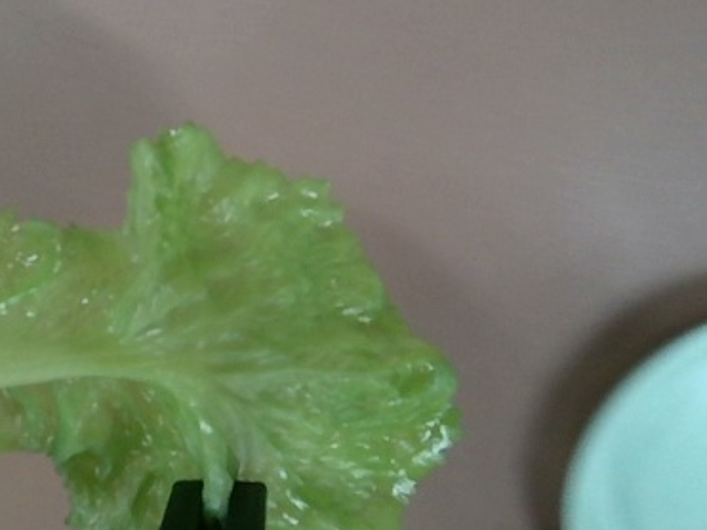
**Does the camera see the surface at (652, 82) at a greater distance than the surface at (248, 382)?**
yes

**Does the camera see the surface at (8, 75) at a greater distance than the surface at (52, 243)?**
yes

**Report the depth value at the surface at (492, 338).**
approx. 35.6 cm

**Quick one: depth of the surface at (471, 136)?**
approx. 33.0 cm

